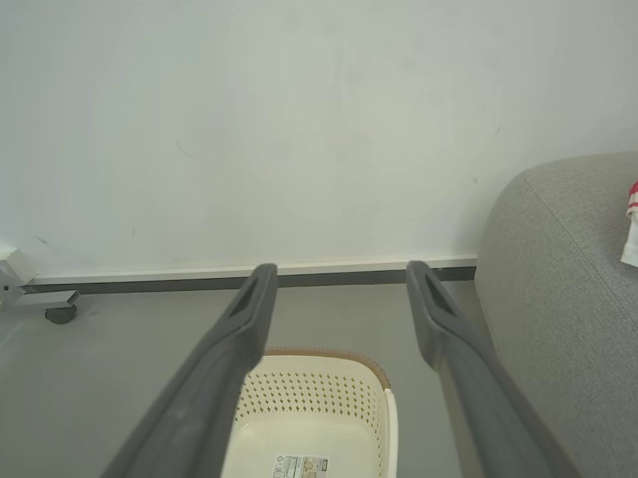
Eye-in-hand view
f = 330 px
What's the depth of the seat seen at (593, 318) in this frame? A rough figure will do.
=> Around 26 cm
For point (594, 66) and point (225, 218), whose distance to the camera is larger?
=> Point (225, 218)
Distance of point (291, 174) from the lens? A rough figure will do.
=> Around 66 cm
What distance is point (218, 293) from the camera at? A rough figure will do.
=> Around 85 cm
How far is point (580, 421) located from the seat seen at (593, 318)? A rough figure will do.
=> Around 9 cm
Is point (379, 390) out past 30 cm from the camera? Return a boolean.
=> True
